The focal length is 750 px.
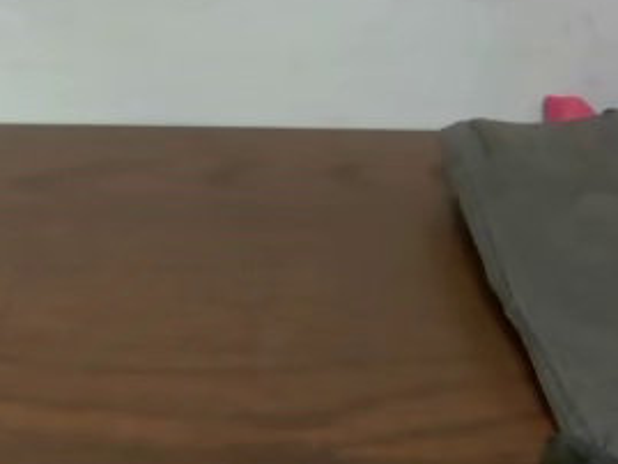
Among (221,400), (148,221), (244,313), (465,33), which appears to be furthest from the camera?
(465,33)

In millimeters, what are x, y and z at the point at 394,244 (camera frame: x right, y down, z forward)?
(49, 8, 476)

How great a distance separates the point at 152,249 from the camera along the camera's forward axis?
0.445 m

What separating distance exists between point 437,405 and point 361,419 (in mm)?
37

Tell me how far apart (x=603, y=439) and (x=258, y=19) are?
0.365 metres

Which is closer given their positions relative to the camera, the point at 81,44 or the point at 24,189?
the point at 24,189

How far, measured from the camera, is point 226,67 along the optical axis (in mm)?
577

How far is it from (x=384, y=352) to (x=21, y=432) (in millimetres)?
180

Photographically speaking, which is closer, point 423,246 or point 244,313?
point 244,313

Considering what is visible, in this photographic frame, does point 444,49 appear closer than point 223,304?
No

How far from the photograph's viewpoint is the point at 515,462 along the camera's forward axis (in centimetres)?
33.4

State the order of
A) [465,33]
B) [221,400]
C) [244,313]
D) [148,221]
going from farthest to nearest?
1. [465,33]
2. [148,221]
3. [244,313]
4. [221,400]

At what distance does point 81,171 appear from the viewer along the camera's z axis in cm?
52.1

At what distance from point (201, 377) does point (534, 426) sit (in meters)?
0.150

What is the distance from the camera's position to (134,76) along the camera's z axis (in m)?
0.573

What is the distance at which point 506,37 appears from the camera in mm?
590

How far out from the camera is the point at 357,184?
21.16 inches

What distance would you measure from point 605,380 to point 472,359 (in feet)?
0.191

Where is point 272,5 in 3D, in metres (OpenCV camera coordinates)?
(-0.029, -0.168, 0.557)

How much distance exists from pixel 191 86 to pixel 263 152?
80 millimetres

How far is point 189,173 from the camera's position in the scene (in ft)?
1.743

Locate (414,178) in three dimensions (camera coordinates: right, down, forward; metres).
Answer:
(0.071, -0.038, 0.555)

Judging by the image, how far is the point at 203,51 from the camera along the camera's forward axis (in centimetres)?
56.8
